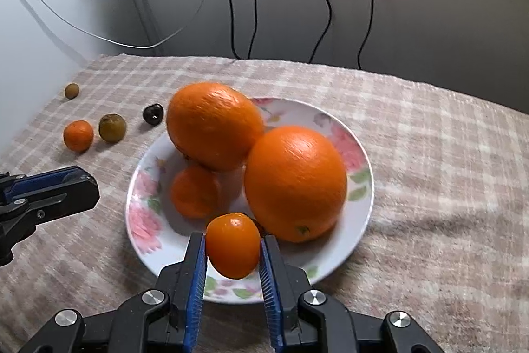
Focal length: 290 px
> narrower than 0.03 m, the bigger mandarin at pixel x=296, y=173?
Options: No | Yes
No
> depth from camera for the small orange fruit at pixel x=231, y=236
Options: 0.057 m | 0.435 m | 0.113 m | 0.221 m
0.113 m
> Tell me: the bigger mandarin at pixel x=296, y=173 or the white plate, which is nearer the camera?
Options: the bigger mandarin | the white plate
the bigger mandarin
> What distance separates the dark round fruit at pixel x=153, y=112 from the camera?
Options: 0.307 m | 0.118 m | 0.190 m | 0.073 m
0.307 m
